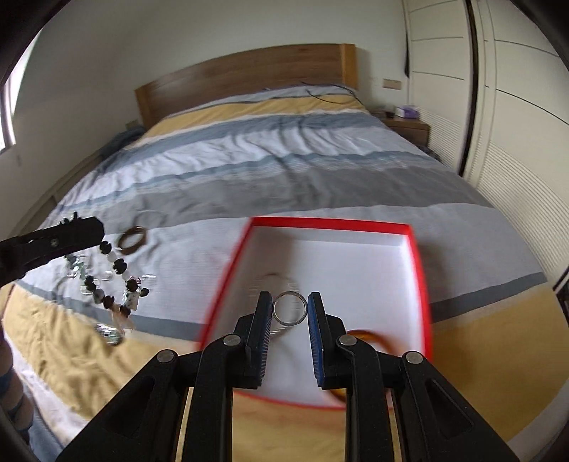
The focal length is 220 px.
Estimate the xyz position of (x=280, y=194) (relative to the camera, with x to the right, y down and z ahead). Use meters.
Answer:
(-0.017, -0.085, 0.385)

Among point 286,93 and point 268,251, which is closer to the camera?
point 268,251

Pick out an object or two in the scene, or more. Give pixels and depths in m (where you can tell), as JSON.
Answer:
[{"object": "white wall", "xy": [149, 42]}, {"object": "small wooden nightstand", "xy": [408, 128], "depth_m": 1.238}, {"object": "red box", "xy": [391, 266], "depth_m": 0.244}, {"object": "silver ring", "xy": [290, 307]}, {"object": "striped quilt", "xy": [270, 166], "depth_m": 0.489}]

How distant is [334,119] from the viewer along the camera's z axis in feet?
2.887

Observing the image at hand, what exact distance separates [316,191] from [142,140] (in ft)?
4.665

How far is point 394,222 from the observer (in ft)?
0.977

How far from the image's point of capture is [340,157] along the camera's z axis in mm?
501

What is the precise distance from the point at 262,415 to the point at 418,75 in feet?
6.622

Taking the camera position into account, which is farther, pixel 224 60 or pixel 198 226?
pixel 224 60

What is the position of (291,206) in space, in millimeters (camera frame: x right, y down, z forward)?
(2, -57, 353)

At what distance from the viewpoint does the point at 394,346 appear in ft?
0.585

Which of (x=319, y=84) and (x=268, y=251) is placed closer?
(x=268, y=251)

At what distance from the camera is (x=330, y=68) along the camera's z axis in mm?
1235

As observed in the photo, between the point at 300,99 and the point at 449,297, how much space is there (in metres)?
1.314

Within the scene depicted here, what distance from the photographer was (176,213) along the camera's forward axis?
39.3 centimetres

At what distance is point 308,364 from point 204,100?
185.8 centimetres

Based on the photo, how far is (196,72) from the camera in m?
1.217

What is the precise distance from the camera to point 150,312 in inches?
9.23
